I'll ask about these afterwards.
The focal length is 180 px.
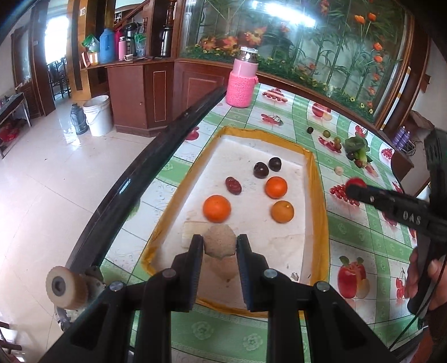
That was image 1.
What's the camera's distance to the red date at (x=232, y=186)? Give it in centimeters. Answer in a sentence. In camera coordinates, the red date at (x=232, y=186) has a depth of 25.6 centimetres.
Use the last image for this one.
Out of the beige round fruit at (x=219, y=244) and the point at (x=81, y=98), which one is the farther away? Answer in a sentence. Out of the beige round fruit at (x=219, y=244) and the point at (x=81, y=98), the one further from the camera is the point at (x=81, y=98).
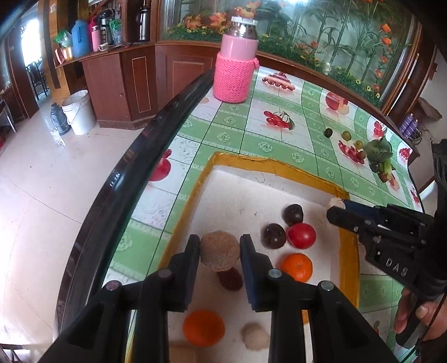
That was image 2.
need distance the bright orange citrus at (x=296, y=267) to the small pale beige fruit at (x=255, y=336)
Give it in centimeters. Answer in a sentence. distance from the bright orange citrus at (x=296, y=267) to the small pale beige fruit at (x=255, y=336) is roughly 7.6 centimetres
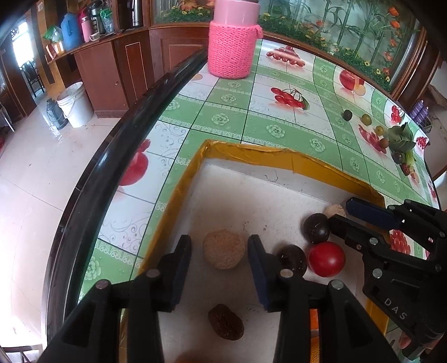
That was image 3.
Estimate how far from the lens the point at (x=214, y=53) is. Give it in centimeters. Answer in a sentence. The point at (x=214, y=53) appears at a camera distance of 22.6 centimetres.
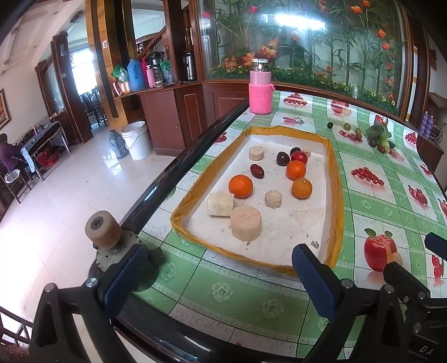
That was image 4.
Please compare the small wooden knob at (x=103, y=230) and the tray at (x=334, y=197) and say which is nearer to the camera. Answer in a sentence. In the comparison between the small wooden knob at (x=103, y=230) and the tray at (x=334, y=197), the closer to the camera is the small wooden knob.
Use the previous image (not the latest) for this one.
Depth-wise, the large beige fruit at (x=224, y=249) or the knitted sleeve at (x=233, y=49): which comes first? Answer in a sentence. Looking at the large beige fruit at (x=224, y=249) and the knitted sleeve at (x=233, y=49), what sits nearer the lens is the large beige fruit.
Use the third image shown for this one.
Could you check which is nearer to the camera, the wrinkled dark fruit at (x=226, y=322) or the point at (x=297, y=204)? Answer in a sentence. Of the wrinkled dark fruit at (x=226, y=322) and the point at (x=297, y=204), the camera is closer to the wrinkled dark fruit at (x=226, y=322).
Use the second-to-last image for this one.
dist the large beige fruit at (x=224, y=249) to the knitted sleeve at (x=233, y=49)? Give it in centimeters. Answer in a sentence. A straight line from the large beige fruit at (x=224, y=249) to the knitted sleeve at (x=233, y=49) would be 26.7 centimetres long.
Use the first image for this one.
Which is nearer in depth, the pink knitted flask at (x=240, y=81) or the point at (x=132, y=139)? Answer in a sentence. Out of the pink knitted flask at (x=240, y=81) and the point at (x=132, y=139), closest to the camera is the pink knitted flask at (x=240, y=81).
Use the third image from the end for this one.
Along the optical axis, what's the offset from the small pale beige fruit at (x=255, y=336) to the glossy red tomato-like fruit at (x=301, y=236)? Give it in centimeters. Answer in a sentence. Compared with the small pale beige fruit at (x=255, y=336), the glossy red tomato-like fruit at (x=301, y=236) is farther from the lens by 5.9 centimetres.
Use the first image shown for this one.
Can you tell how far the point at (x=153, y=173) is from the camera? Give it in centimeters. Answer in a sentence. The distance from the camera to the point at (x=153, y=173) is 25.7 centimetres.
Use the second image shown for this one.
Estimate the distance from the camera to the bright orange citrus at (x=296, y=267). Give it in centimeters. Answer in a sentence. In camera coordinates, the bright orange citrus at (x=296, y=267) has a depth of 14.1 centimetres.
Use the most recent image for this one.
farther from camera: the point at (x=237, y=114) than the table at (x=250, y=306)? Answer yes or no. Yes.
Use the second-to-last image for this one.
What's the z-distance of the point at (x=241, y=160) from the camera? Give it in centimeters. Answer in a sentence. In camera coordinates, the point at (x=241, y=160) has a depth of 14.5 centimetres.
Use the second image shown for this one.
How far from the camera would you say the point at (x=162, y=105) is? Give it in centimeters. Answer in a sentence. Measured from the camera, the point at (x=162, y=105) is 129.1 centimetres away.
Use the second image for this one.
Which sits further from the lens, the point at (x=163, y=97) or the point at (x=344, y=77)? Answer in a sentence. Seen from the camera, of the point at (x=344, y=77) and the point at (x=163, y=97) the further one is the point at (x=163, y=97).
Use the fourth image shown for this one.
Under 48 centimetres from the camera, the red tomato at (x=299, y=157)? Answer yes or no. Yes.
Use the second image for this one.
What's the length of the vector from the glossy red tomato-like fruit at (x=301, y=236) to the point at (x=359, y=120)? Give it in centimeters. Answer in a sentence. The direct distance between the glossy red tomato-like fruit at (x=301, y=236) and the point at (x=359, y=120) works out to 49.8 centimetres.
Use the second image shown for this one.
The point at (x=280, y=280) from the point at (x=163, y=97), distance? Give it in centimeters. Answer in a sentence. The point at (x=280, y=280) and the point at (x=163, y=97) are 145.6 centimetres apart.
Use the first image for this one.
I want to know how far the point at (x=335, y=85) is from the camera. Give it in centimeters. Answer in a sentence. The camera sees the point at (x=335, y=85) at a depth of 103.9 centimetres.
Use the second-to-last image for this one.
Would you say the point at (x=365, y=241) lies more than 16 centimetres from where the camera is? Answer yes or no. No.
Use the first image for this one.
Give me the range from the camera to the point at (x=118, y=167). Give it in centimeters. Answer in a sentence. Relative to the camera, the point at (x=118, y=167) sits at a depth of 121.8 centimetres.
